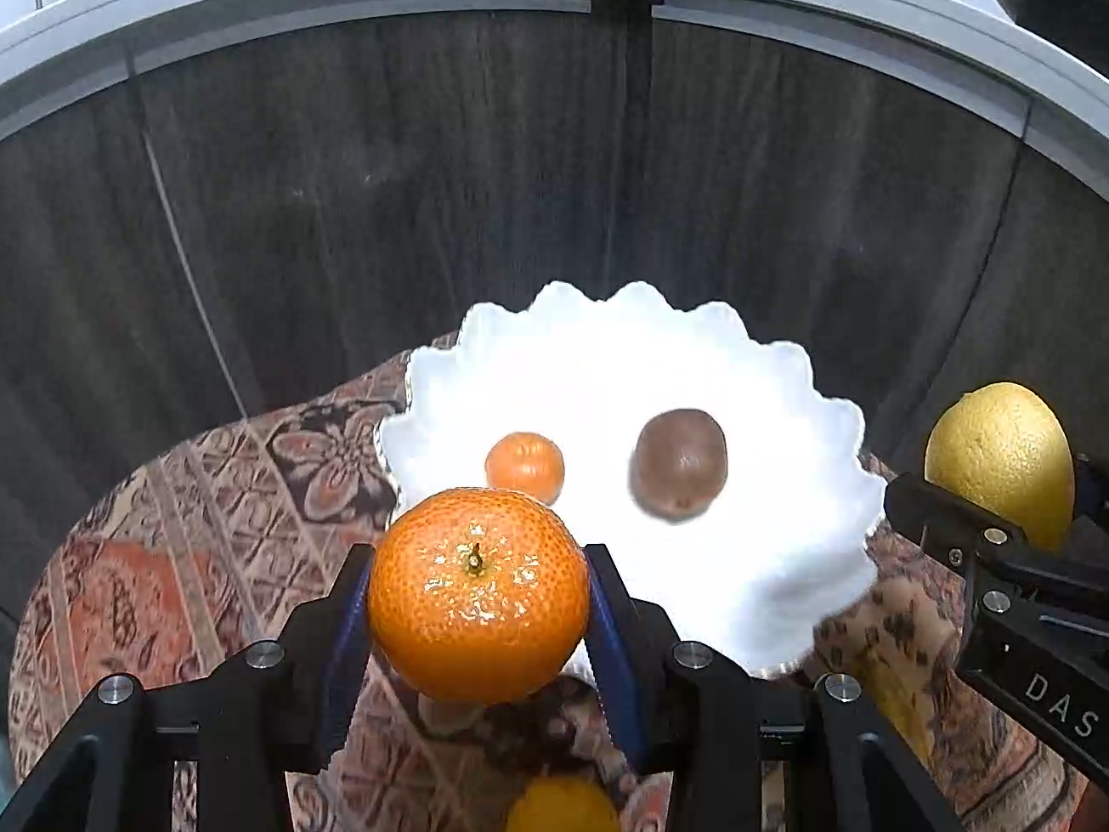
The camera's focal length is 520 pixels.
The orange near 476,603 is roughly 1.6 inches across.
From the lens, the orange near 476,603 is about 3.4 inches away.
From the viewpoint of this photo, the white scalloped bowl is 10.2 inches away.
